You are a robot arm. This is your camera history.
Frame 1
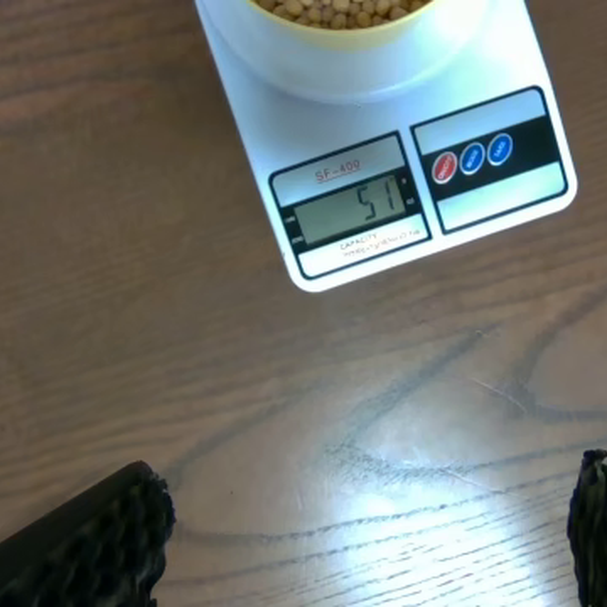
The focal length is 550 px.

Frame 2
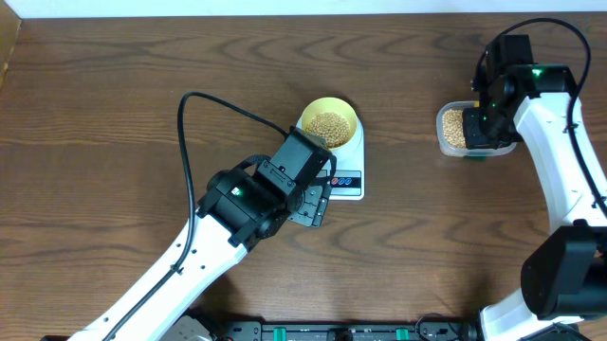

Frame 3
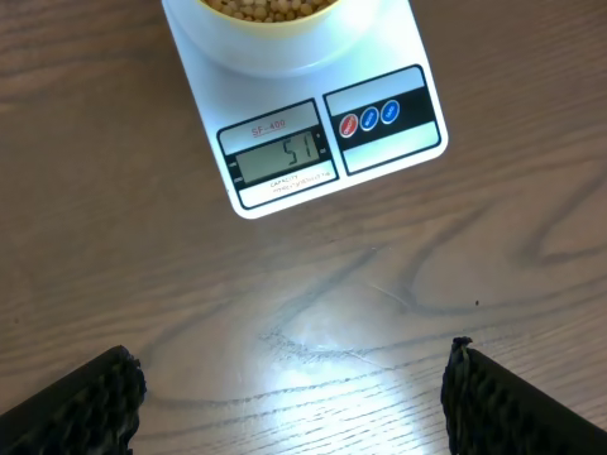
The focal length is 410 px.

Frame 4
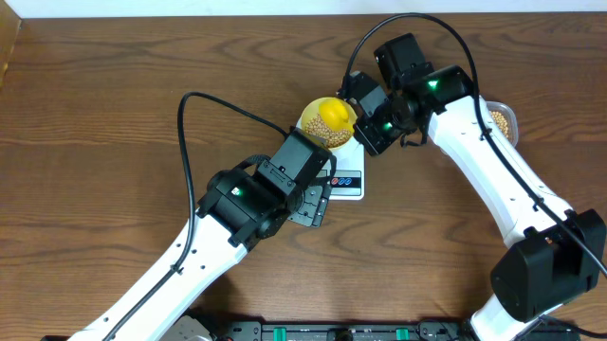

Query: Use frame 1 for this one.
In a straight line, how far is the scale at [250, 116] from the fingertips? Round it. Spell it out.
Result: twenty-two centimetres
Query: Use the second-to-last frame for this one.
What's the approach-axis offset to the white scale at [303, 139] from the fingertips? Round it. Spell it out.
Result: twenty centimetres
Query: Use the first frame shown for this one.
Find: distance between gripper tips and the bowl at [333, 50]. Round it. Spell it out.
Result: nineteen centimetres
